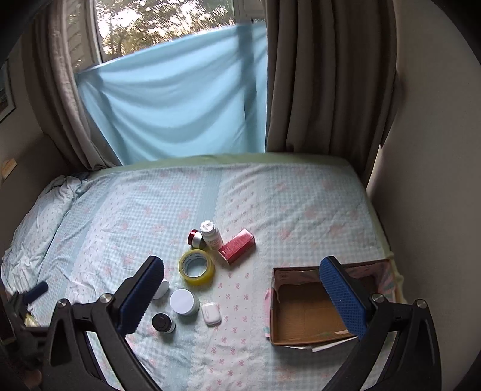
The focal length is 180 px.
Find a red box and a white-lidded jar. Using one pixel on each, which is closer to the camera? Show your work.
Red box: at (243, 241), depth ≈ 51.4 cm
White-lidded jar: at (184, 302), depth ≈ 40.9 cm
Compare the depths: 40.9 < 51.4
Answer: white-lidded jar
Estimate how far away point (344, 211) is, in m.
0.57
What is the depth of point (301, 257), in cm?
49.5
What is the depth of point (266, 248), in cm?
52.8
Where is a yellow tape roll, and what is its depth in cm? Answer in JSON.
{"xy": [197, 257], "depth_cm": 52.5}
